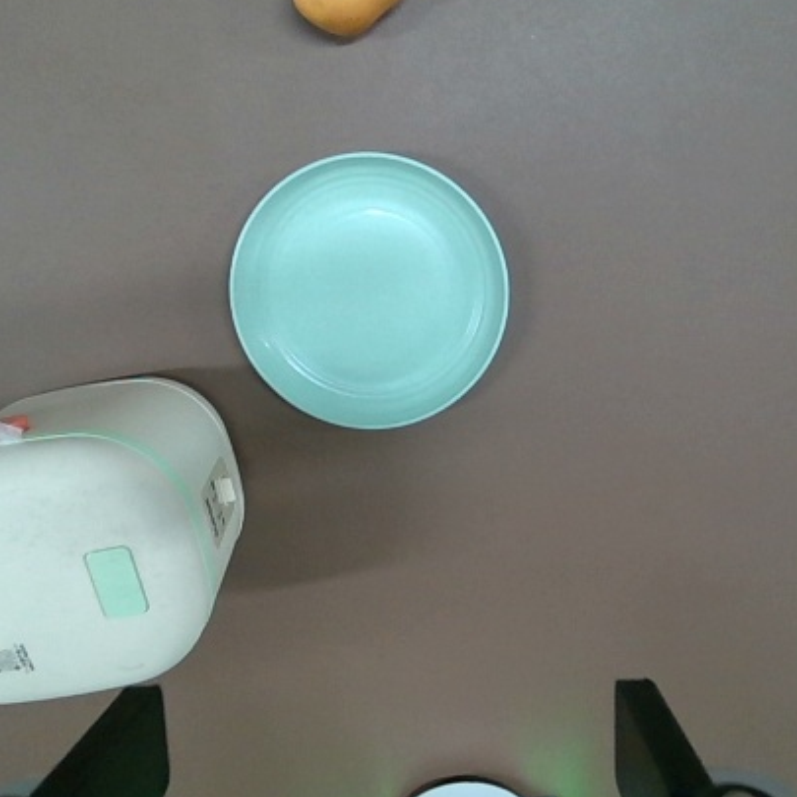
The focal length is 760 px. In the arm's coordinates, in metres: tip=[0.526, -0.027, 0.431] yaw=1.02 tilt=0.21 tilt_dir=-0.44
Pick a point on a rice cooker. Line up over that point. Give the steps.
Rice cooker: pixel (44, 540)
Where the gripper would land: (419, 293)
Error right in the image ≈ -0.210 m
Error up in the image ≈ -0.100 m
Image right, in the arm's axes = (cos(yaw), sin(yaw)) = (cos(1.02), sin(1.02)) = (0.523, 0.852)
Image up, in the arm's axes = (-sin(yaw), cos(yaw)) = (-0.852, 0.523)
Move = error right × image right + error up × image up = -0.210 × (0.523, 0.852) + (-0.100) × (-0.852, 0.523) = (-0.025, -0.231) m
Target = tip + move = (0.526, -0.027) + (-0.025, -0.231) = (0.501, -0.258) m
Length of the move = √((-0.025)² + (-0.231)²) = 0.232 m
Lined up to begin with (within 0.02 m)? 0.232 ≥ 0.02, so no
